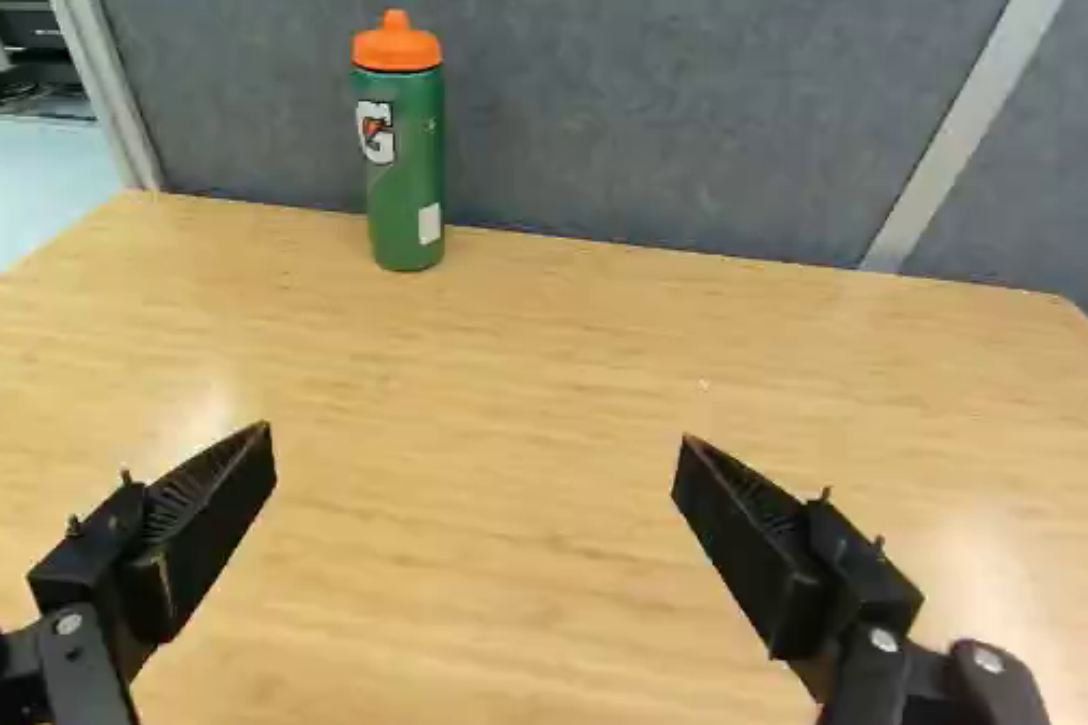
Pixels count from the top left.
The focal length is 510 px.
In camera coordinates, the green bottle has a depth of 39cm.
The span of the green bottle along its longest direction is 22cm.
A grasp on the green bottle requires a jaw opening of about 7cm.
